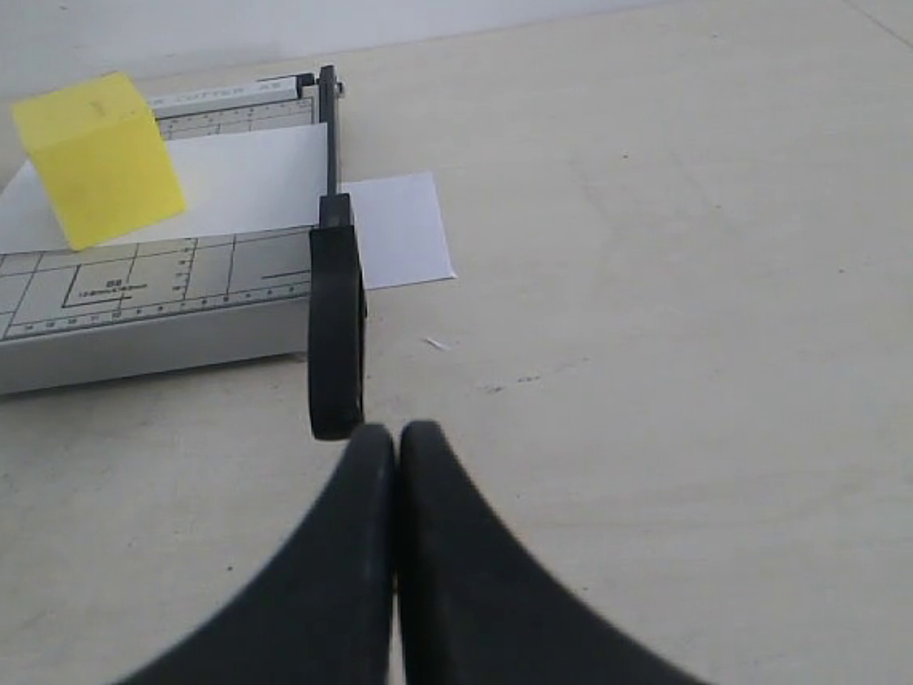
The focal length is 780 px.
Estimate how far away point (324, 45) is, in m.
0.655
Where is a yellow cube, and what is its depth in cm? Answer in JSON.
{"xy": [91, 138], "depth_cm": 38.1}
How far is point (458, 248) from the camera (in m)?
0.429
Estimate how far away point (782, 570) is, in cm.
26.7
